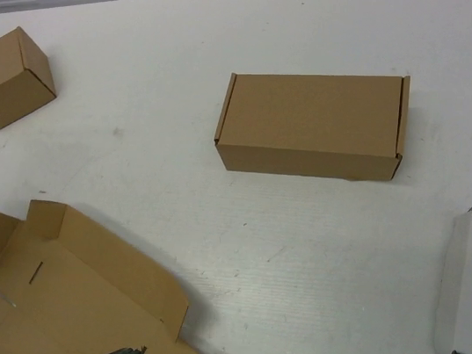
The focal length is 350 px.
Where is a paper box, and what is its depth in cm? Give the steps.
Location: (324, 126)
Endpoints: (218, 125), (404, 128)
Size in pixels = sqrt((404 - 218)^2 + (128 - 125)^2) = 186 px
True size ≈ 16.9 cm
Distance from the camera = focal length * true size / size in pixels = 350 * 16.9 / 186 = 31.8 cm
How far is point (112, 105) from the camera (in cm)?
45.2
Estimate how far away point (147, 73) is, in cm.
45.5
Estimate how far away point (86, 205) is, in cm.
41.2
